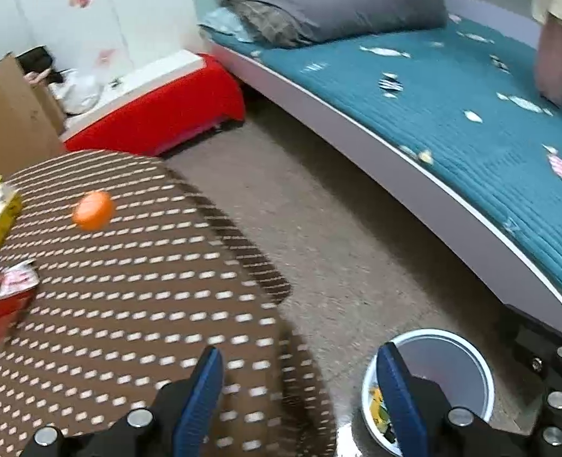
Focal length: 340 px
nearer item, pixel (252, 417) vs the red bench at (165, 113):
pixel (252, 417)
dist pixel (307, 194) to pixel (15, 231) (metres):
1.018
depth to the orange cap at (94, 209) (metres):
0.210
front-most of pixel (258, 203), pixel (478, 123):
pixel (478, 123)
